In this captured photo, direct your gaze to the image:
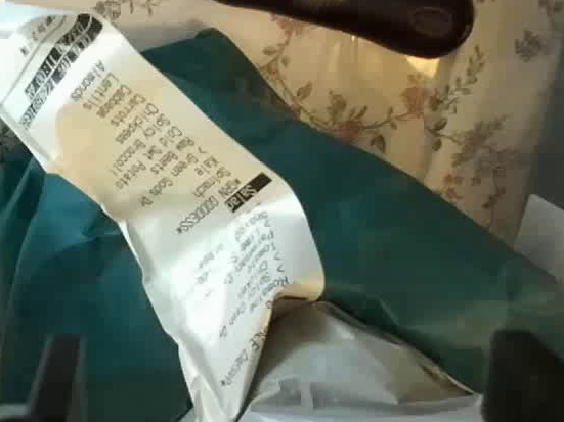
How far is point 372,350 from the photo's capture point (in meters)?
0.279

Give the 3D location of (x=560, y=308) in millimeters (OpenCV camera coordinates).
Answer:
(115, 42, 340)

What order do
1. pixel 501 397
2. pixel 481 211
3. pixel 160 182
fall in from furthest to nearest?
pixel 481 211 > pixel 160 182 > pixel 501 397

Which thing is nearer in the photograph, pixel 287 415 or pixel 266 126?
pixel 287 415

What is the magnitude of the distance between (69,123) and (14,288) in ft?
0.393

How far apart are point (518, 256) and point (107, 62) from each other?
18.8 cm

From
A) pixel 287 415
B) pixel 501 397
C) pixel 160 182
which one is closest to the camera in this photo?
pixel 501 397

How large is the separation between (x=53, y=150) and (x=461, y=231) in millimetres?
173

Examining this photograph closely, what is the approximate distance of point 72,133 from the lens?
0.310 m

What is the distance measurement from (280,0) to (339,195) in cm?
21.8

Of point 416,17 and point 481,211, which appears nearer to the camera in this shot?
point 416,17

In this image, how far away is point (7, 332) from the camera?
1.276 feet

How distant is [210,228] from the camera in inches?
12.26

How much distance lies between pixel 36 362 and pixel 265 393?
160 millimetres

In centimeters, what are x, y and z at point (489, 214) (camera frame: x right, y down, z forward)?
(15.7, 0.4, 61.9)

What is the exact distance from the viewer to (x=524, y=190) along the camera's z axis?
61.7 centimetres

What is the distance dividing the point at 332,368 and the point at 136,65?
0.470 ft

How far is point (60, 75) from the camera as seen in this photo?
30.9cm

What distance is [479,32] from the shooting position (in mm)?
561

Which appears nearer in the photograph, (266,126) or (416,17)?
(266,126)

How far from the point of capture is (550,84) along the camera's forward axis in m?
0.592

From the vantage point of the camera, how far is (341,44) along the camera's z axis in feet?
1.754

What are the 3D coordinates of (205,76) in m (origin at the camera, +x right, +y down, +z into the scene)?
(-0.049, -0.084, 0.473)
